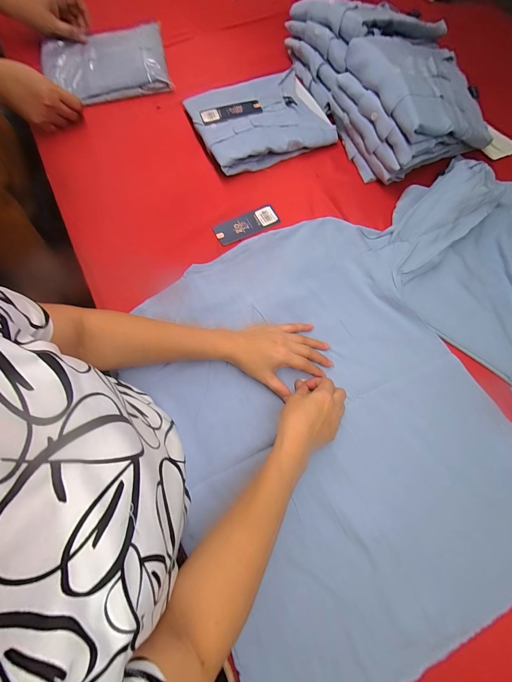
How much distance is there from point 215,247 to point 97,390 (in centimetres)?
34.1

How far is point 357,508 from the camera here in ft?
1.251

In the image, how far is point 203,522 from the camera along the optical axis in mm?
369

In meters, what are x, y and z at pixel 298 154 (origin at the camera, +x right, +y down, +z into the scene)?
(0.084, -0.372, 0.545)

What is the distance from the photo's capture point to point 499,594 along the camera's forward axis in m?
0.353

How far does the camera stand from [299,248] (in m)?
0.480

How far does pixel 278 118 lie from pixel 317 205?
184mm

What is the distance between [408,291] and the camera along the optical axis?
0.460 meters

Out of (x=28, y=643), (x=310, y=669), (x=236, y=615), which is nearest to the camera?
(x=28, y=643)

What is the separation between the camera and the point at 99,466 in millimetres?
216

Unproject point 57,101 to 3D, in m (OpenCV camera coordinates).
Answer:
(-0.357, -0.432, 0.491)

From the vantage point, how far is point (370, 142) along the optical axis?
496 millimetres

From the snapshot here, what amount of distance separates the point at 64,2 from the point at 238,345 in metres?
0.821

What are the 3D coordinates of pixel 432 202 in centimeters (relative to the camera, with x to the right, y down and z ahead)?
(30.9, -24.2, 47.8)

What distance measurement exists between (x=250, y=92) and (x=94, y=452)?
679 millimetres

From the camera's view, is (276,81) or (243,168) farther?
(276,81)

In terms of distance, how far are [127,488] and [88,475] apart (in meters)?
0.031

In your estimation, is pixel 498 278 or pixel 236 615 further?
pixel 498 278

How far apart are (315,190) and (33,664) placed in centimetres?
65.6

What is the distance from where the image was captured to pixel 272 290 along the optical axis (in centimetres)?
45.8

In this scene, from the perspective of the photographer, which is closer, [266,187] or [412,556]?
[412,556]

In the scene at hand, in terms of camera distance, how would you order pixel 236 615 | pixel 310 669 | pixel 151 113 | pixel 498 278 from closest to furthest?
1. pixel 236 615
2. pixel 310 669
3. pixel 498 278
4. pixel 151 113

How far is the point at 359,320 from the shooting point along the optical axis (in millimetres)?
455
